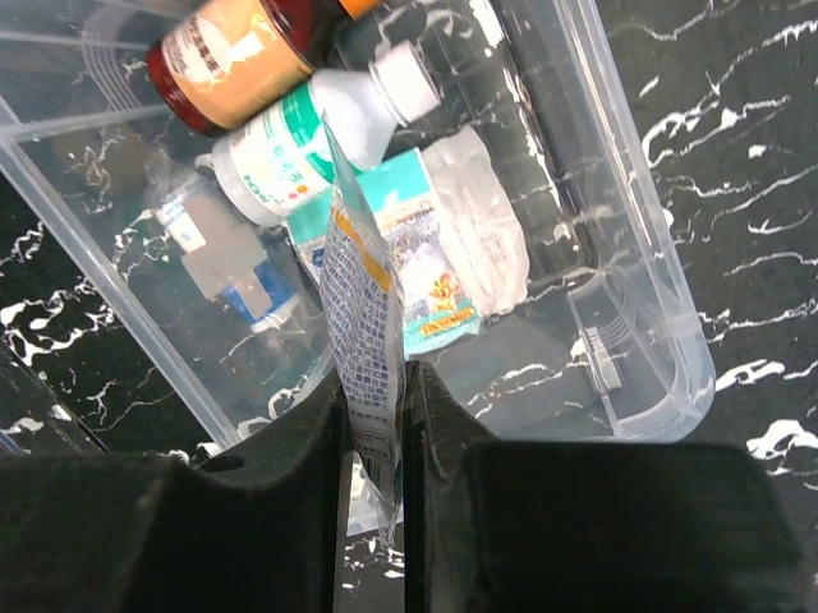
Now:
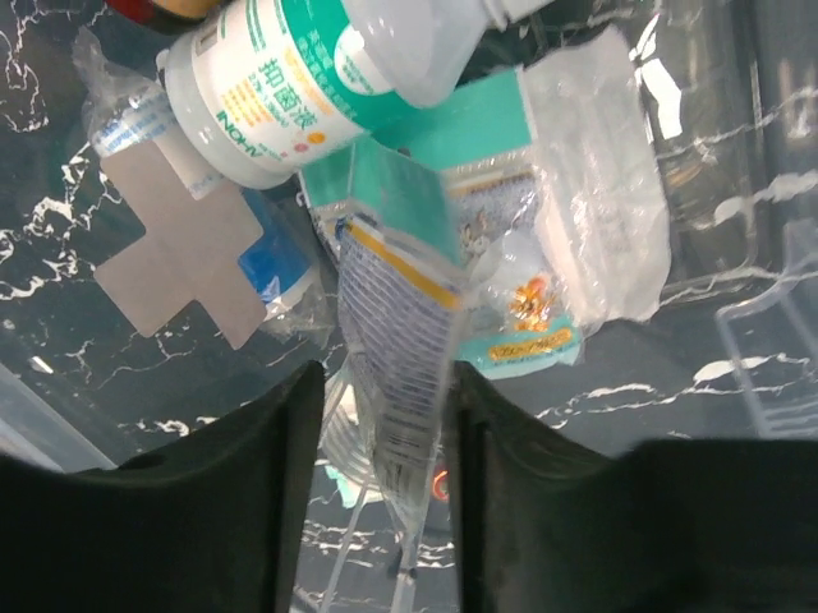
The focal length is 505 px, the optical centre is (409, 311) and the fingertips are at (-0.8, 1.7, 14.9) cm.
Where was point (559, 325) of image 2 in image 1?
[463, 305]
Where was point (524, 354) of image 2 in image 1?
[443, 327]
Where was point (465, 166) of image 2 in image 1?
[391, 208]
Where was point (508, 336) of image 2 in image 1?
[431, 316]
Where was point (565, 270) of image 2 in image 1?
[462, 268]
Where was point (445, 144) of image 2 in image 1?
[377, 194]
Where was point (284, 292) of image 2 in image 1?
[279, 306]
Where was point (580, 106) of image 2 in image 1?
[458, 170]
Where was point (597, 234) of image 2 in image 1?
[482, 248]
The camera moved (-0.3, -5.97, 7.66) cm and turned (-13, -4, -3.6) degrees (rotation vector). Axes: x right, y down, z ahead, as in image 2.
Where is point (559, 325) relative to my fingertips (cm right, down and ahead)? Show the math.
In image 1: (463, 305)
Lens distortion: small
Without the rotation = (463, 305) rotated by (13, 4, 3.6) degrees = (505, 192)
Parallax in y = 192 - 325 = -133 px
Pixels from centre = 192 - 311 = -119 px
Depth = (focal length × move down - pixels from centre × move ahead) / parallax = (505 × (-5.97) - (-119) × 7.66) / (-133) = (-3014.85 - (-911.54)) / (-133) = -2103.31 / (-133) = 15.8 cm
Right of the camera = (x - centre x) × depth / focal length = (559 - 409) × 15.8 / 505 = 4.7 cm
Down from the camera = (y - centre y) × depth / focal length = (325 - 311) × 15.8 / 505 = 0.4 cm
From the fingertips = (right, down, depth) - fingertips = (4.7, 0.4, 15.8) - (-0.8, 1.7, 14.9) = (5.5, -1.3, 0.9) cm
If I closed now, would that point be between the fingertips? no
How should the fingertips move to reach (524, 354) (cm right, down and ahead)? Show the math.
In image 1: (443, 327)
Lens distortion: small
Without the rotation = (443, 327) rotated by (13, 4, 3.6) degrees = (482, 214)
Parallax in y = 214 - 354 = -140 px
Pixels from centre = 214 - 311 = -97 px
Depth = (focal length × move down - pixels from centre × move ahead) / parallax = (505 × (-5.97) - (-97) × 7.66) / (-140) = (-3014.85 - (-743.02)) / (-140) = -2271.83 / (-140) = 16.2 cm
Right of the camera = (x - centre x) × depth / focal length = (524 - 409) × 16.2 / 505 = 3.7 cm
Down from the camera = (y - centre y) × depth / focal length = (354 - 311) × 16.2 / 505 = 1.4 cm
From the fingertips = (right, down, depth) - fingertips = (3.7, 1.4, 16.2) - (-0.8, 1.7, 14.9) = (4.5, -0.3, 1.3) cm
If I closed now, would that point be between the fingertips? maybe
